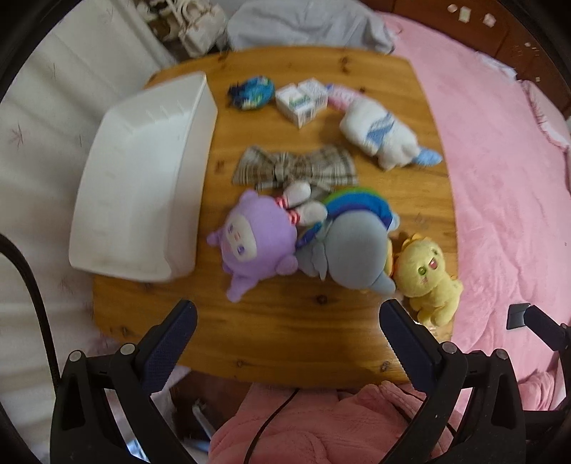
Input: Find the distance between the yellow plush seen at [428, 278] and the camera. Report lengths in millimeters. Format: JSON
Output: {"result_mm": 213}
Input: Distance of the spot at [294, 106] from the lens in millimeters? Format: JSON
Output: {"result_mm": 293}
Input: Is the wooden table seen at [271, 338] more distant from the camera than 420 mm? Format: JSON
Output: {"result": false}
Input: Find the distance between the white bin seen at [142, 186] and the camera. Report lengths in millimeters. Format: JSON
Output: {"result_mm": 337}
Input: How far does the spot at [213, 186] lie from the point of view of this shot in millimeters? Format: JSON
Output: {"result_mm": 312}
